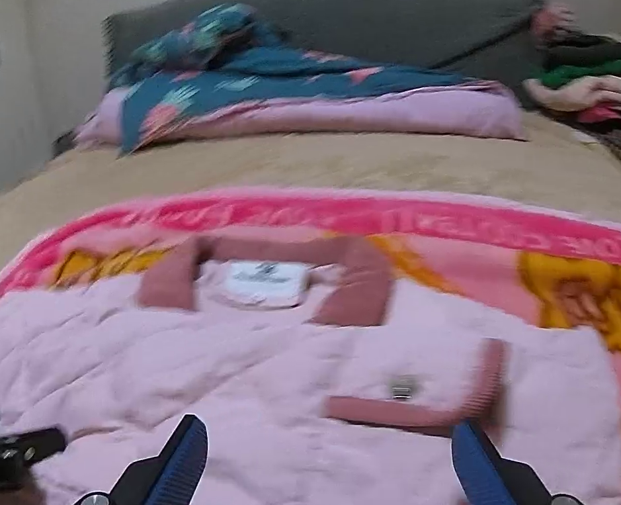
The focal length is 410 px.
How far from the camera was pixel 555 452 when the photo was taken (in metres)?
0.16

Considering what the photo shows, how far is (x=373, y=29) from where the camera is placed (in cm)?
160.2

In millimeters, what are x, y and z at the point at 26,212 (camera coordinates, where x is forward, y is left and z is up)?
(841, 715, 131)

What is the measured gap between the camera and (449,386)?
18.1 centimetres

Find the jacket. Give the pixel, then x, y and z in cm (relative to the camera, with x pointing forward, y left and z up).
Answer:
(266, 414), at (18.3, 2.2, -7.7)

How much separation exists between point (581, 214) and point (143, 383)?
0.65 m

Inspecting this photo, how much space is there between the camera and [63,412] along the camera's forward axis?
0.20m

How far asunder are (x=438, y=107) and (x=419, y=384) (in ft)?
3.29

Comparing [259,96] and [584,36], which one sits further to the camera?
[584,36]

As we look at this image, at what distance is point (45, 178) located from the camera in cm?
112.0

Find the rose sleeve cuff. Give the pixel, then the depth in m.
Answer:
[418,407], 0.175 m

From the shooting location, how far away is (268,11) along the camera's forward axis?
64.73 inches

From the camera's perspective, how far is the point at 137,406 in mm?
187

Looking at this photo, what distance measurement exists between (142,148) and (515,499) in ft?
4.32

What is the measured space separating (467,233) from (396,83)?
802 millimetres

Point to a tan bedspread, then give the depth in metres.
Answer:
[332,163], 0.820 metres

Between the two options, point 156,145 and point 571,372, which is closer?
point 571,372

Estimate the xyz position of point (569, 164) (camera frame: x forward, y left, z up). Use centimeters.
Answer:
(80.9, -60.2, 23.4)

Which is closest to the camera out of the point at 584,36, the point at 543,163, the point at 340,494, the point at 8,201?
the point at 340,494

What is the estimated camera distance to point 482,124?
1000mm
